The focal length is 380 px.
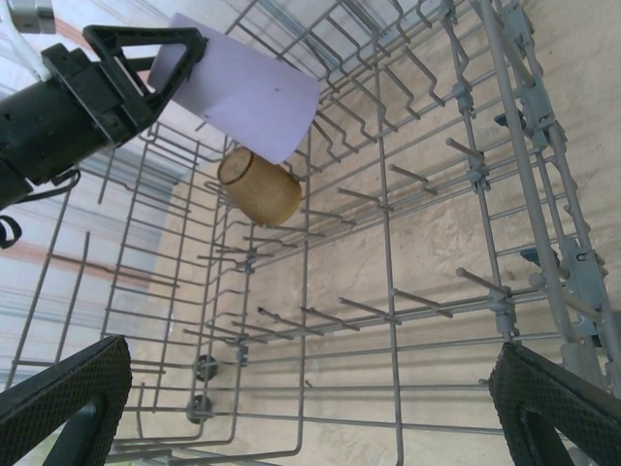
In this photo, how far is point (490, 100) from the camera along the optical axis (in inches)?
13.74

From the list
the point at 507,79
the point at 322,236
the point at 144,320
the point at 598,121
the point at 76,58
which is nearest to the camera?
the point at 507,79

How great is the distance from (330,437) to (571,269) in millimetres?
272

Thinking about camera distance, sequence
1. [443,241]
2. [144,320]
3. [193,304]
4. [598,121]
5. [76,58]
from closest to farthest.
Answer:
[76,58], [598,121], [443,241], [193,304], [144,320]

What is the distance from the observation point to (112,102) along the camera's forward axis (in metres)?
0.245

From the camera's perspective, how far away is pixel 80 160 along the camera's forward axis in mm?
276

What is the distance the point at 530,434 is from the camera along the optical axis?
0.080m

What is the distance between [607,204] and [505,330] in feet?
0.372

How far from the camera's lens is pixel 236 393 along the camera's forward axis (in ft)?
1.459

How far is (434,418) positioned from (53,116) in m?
0.350

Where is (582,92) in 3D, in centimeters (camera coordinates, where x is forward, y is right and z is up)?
(29.3, 21.2, 10.7)

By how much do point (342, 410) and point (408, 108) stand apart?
0.319m

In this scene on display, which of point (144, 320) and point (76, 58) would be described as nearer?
point (76, 58)

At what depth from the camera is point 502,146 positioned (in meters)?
0.329

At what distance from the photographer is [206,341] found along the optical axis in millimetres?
541

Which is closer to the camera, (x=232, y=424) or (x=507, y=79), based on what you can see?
(x=507, y=79)

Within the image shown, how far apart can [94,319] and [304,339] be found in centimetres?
60.7

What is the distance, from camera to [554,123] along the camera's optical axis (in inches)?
8.74

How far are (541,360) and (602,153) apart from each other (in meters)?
0.264

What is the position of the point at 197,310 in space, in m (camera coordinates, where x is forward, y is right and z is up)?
(0.642, -0.186, -0.134)

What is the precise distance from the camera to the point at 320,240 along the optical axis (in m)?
0.462

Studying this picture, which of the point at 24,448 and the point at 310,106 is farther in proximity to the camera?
the point at 310,106

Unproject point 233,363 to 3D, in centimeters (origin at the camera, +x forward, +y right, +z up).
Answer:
(48.0, -9.4, -16.7)
